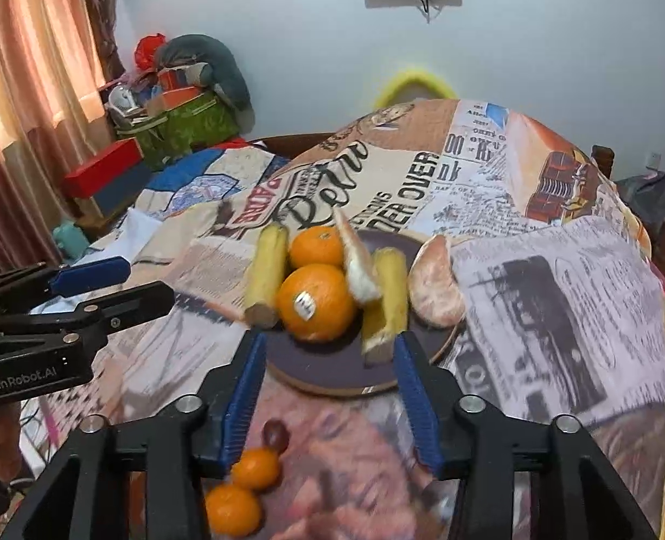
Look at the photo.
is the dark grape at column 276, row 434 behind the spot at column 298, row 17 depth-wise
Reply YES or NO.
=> NO.
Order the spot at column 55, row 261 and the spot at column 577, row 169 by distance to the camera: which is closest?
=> The spot at column 577, row 169 is nearer the lens.
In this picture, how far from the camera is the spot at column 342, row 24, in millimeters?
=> The depth is 1201 mm.
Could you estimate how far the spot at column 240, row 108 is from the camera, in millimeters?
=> Somewhere near 1594 mm.
